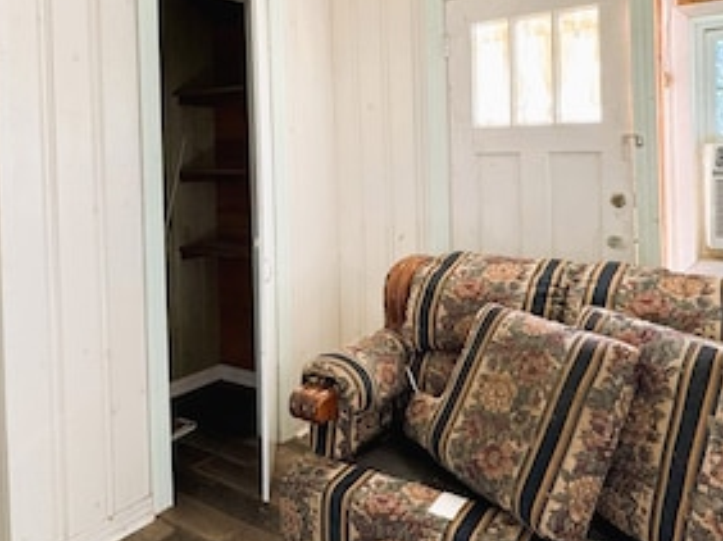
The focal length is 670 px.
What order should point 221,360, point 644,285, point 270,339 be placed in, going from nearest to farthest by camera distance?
1. point 644,285
2. point 270,339
3. point 221,360

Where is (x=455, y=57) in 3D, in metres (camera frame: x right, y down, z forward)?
(0.43, -1.00, 3.01)

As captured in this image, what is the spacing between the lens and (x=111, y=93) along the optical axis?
2.34 meters

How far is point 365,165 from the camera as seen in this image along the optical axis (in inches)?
133

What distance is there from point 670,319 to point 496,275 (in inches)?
23.5

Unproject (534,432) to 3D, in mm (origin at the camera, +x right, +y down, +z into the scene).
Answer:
(480, 429, 1979)

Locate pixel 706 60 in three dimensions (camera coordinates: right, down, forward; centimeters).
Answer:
(135, -83, 255)

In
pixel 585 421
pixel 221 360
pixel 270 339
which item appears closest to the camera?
pixel 585 421

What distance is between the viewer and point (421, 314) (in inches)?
102

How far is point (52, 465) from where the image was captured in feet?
7.65

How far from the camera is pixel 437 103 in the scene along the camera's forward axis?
3.09 meters

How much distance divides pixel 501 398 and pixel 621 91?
138cm

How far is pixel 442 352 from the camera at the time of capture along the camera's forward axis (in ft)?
8.36

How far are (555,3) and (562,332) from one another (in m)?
1.45

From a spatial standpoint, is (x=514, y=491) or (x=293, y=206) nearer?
(x=514, y=491)

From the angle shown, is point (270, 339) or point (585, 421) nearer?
point (585, 421)

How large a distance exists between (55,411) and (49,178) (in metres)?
0.78

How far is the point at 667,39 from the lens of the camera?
101 inches

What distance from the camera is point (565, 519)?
188 centimetres

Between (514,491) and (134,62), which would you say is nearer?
(514,491)

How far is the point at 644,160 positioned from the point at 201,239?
2.53 metres

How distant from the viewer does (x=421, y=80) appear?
314 cm

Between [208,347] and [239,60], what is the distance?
5.75 ft
